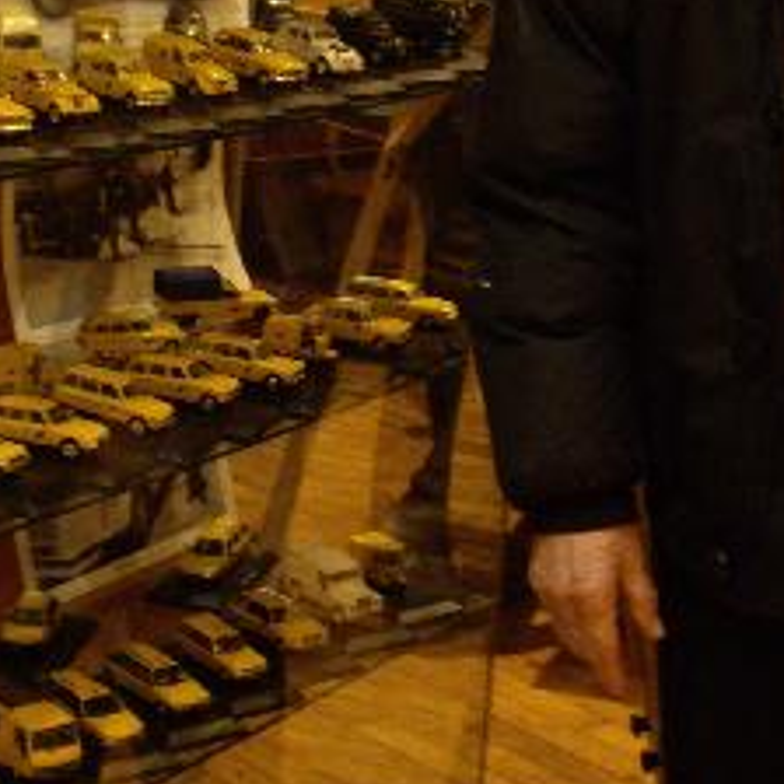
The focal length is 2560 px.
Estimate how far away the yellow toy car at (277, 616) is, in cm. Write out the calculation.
Endpoints: (238, 593), (324, 648)
Actual span ≈ 8.6 cm
Span in the image = √((324 - 238)² + (648 - 593)²) = 102 px
Distance = focal length × actual span / span in the image = 2560 × 8.6 / 102 = 215.8 cm
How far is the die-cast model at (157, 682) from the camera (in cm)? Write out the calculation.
Endpoints: (110, 652), (207, 715)
Actual span ≈ 9.2 cm
Span in the image = √((207 - 110)² + (715 - 652)²) = 116 px
Distance = focal length × actual span / span in the image = 2560 × 9.2 / 116 = 203.0 cm
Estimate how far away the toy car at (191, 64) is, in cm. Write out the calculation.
Endpoints: (157, 32), (224, 99)
Actual span ≈ 7.1 cm
Span in the image = √((224 - 157)² + (99 - 32)²) = 95 px
Distance = focal length × actual span / span in the image = 2560 × 7.1 / 95 = 191.3 cm
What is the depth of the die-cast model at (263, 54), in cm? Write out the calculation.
Endpoints: (206, 40), (308, 76)
Actual span ≈ 8.1 cm
Span in the image = √((308 - 206)² + (76 - 40)²) = 108 px
Distance = focal length × actual span / span in the image = 2560 × 8.1 / 108 = 192.0 cm
